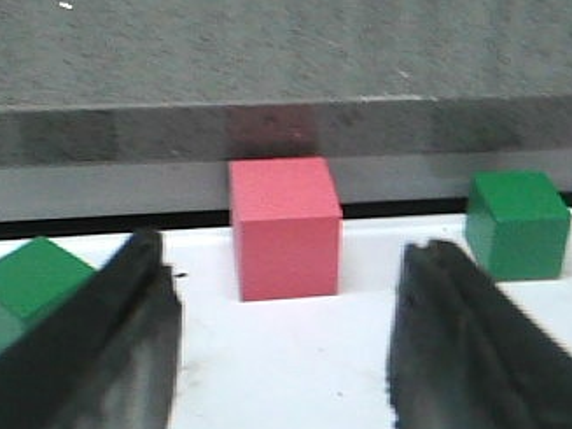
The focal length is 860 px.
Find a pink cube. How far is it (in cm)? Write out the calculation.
Pixel: (287, 216)
Edges: (283, 160), (291, 296)
Size in the image = √((291 - 283)² + (296 - 160)²) = 136 px
Real size ≈ 8.1 cm
Depth = focal length · real size / size in the image = 860 · 8.1 / 136 = 51.2 cm
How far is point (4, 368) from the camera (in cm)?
8.1
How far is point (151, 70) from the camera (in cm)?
55.4
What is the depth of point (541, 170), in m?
0.58
